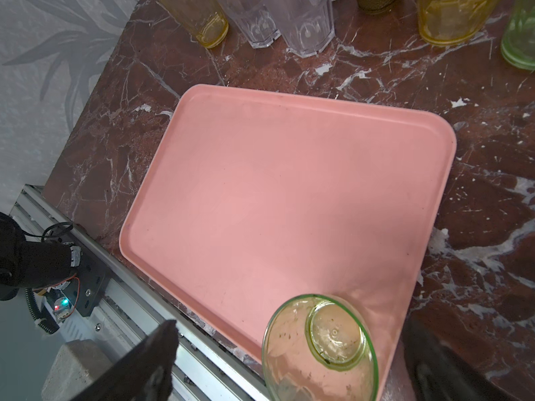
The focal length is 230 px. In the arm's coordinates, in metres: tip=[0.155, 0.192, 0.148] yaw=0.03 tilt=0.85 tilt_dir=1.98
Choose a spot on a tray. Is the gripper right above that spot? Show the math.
Tray: pixel (288, 174)
Where the gripper would land: (341, 301)
Error right in the picture ≈ -0.053 m
Error up in the picture ≈ 0.132 m
Picture right, in the arm's axes = (cos(yaw), sin(yaw)) = (cos(0.03), sin(0.03)) = (1.000, 0.030)
Picture up, in the arm's axes = (-sin(yaw), cos(yaw)) = (-0.030, 1.000)
Move = error right · picture right + error up · picture up = -0.053 · (1.000, 0.030) + 0.132 · (-0.030, 1.000) = (-0.057, 0.130) m
Target = tip + move = (0.155, 0.192) + (-0.057, 0.130) = (0.098, 0.322) m
Length of the move = √((-0.057)² + 0.130²) = 0.142 m
Lined up (within 0.02 m)? 0.142 ≥ 0.02, so no
